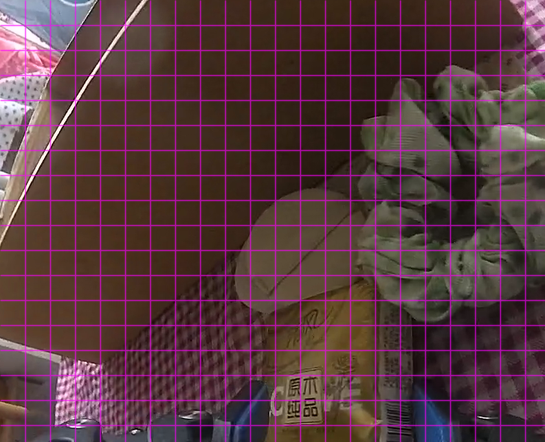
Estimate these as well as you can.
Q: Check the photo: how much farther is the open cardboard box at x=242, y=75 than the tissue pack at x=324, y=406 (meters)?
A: In this image, the open cardboard box at x=242, y=75 is behind the tissue pack at x=324, y=406 by roughly 0.042 m.
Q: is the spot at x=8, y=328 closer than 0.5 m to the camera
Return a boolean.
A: true
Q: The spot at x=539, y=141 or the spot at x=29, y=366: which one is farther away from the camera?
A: From the camera's viewpoint, the farther of the spot at x=539, y=141 and the spot at x=29, y=366 is the spot at x=29, y=366.
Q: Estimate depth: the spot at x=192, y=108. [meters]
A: Relative to the camera, the spot at x=192, y=108 sits at a depth of 0.193 m.
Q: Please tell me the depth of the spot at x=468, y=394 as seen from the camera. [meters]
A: The estimated depth of the spot at x=468, y=394 from the camera is 0.139 m.
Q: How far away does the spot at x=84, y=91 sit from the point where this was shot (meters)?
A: The scene depth at the spot at x=84, y=91 is 0.183 m.
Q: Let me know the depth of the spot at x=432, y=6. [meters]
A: Relative to the camera, the spot at x=432, y=6 sits at a depth of 0.163 m.
